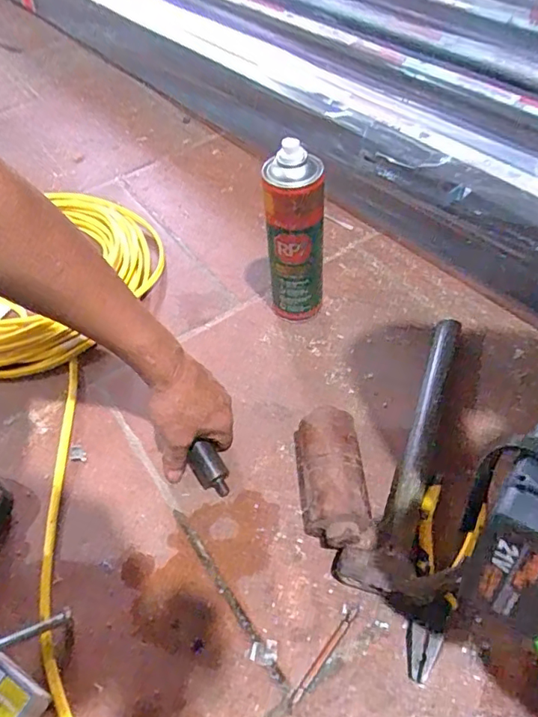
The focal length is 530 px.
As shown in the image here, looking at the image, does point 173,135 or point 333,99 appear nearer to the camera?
point 333,99

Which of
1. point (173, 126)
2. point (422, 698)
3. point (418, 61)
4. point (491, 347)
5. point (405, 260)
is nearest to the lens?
point (422, 698)

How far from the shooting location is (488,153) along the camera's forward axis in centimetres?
69.9

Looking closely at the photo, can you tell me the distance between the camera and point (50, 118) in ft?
3.47

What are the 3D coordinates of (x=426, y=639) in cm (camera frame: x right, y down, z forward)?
(13.1, 23.4, 43.5)

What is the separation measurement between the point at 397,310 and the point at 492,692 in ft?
1.39

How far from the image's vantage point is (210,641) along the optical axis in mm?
453

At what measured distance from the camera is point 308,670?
43.2 centimetres

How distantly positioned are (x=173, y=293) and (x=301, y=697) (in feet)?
1.65

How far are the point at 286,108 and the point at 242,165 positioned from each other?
123mm

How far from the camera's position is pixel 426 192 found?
0.70 meters

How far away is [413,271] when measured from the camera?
726 mm

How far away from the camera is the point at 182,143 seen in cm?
97.3

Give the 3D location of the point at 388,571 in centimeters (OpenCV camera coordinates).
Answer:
(10.2, 18.2, 44.8)

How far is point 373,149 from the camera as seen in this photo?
720mm

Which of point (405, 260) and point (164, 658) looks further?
point (405, 260)

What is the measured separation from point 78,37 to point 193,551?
4.265ft

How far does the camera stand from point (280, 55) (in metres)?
0.90

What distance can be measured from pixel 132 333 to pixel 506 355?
0.44 meters

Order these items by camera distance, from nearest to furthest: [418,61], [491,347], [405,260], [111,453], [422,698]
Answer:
[422,698], [111,453], [491,347], [405,260], [418,61]

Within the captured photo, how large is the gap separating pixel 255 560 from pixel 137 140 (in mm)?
821

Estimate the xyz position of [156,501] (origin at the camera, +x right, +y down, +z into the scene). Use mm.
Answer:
(-116, 147, 536)

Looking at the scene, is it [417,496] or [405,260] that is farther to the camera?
[405,260]
